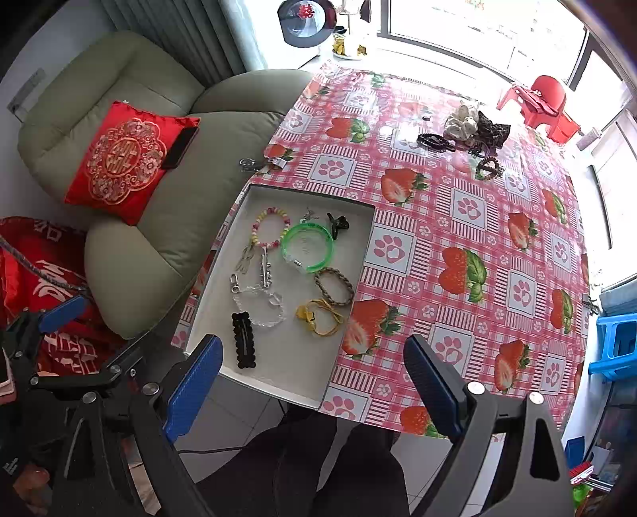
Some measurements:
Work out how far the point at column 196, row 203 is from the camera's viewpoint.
It's about 55.8 cm away.
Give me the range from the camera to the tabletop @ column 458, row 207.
Maybe 36.0 cm.
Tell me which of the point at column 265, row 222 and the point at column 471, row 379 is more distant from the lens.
It would be the point at column 265, row 222.
